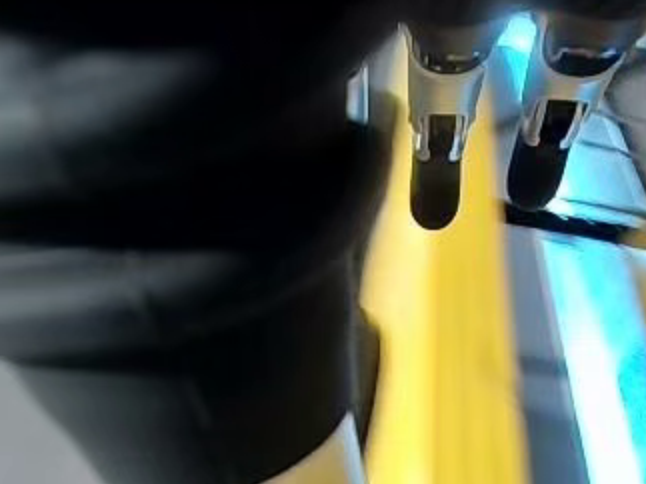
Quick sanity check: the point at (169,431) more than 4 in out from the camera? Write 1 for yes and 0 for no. 0
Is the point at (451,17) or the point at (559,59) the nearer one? the point at (451,17)
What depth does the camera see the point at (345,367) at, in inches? 3.0 in
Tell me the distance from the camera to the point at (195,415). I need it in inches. 2.8 in
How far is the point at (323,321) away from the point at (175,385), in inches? 0.7 in
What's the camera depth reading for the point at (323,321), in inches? 2.7 in
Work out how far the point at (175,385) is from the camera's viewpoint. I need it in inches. 2.7 in
